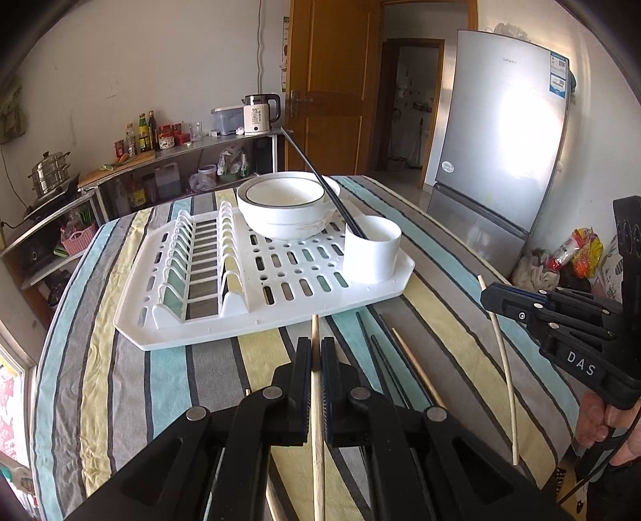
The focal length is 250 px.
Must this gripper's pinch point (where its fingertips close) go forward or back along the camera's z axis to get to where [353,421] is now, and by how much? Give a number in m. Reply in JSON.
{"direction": "back", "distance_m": 0.060}

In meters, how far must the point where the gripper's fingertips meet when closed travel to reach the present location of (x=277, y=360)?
0.112

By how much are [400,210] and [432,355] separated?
355 mm

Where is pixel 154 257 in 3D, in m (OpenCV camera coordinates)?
(-0.257, -0.036, 0.327)

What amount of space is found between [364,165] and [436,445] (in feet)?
6.984

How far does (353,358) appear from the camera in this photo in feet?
0.762

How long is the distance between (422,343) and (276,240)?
10.06 inches

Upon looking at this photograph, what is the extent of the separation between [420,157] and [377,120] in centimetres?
110.4

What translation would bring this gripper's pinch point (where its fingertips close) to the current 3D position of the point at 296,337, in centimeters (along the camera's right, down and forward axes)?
(-2.2, 2.4, 11.8)

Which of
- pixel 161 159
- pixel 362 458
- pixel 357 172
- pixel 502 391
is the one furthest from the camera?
pixel 357 172

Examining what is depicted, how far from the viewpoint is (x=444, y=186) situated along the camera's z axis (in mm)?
921

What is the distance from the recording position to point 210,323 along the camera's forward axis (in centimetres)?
24.1

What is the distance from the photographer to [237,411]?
70 millimetres

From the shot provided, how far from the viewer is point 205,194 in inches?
20.50

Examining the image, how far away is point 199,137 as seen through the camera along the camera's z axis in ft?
4.025

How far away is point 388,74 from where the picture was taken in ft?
7.488

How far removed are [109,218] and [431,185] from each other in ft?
10.469

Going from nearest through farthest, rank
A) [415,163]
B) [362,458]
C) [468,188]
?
[362,458] → [468,188] → [415,163]

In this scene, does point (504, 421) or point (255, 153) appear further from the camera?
point (255, 153)

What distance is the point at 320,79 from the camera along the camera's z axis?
3.881 feet

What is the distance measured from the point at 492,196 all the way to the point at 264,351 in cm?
98.6

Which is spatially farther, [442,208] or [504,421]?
[442,208]

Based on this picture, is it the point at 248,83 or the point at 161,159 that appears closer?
the point at 161,159

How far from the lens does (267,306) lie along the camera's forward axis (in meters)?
0.267

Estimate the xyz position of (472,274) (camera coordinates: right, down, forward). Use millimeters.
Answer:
(252, -9, 346)

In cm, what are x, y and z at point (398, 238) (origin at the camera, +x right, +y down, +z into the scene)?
(9.4, -4.9, 27.2)

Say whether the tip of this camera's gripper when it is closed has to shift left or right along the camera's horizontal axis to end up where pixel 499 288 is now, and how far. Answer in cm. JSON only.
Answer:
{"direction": "right", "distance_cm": 13.2}
